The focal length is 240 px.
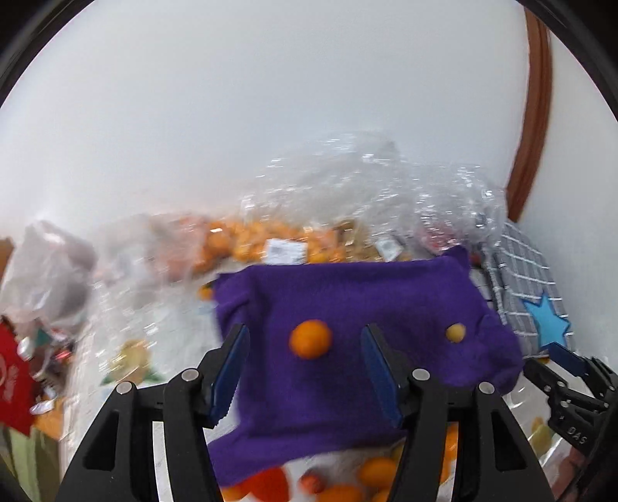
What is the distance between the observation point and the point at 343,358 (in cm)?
24.2

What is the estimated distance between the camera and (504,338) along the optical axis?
22.5 cm

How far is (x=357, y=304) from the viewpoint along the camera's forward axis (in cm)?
30.1

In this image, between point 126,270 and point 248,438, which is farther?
point 126,270

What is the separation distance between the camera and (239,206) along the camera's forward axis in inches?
13.67

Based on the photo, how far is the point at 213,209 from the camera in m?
0.375

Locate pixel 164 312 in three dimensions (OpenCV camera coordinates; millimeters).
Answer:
(-181, 58, 261)

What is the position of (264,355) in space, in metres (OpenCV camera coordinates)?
(-0.043, 0.093, 0.238)

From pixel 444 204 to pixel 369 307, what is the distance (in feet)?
0.729

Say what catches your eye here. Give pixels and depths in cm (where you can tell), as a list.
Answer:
- smaller yellow fruit (456,332): 25.1 cm
- orange fruit (311,340): 22.9 cm
- blue star (541,309)
- purple cloth (348,309): 29.4 cm

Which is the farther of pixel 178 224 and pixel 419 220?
pixel 419 220

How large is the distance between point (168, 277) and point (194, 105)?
0.259 metres

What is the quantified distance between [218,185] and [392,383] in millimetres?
383

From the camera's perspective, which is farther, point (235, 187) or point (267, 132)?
point (235, 187)

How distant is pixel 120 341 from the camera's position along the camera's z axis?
0.212 metres

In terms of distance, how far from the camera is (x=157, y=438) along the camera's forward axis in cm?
15.3

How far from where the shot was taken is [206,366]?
79 millimetres

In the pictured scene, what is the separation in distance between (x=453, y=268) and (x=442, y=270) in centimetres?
2.2
